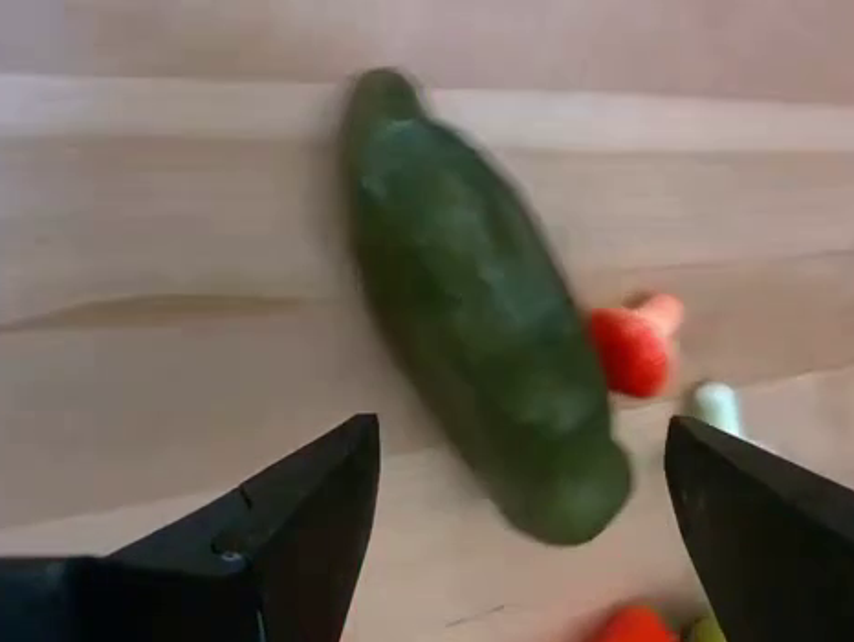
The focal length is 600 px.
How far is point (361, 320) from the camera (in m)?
0.136
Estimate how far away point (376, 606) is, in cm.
17.7
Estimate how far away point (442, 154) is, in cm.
11.4
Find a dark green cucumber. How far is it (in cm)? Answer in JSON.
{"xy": [482, 312], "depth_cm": 12.0}
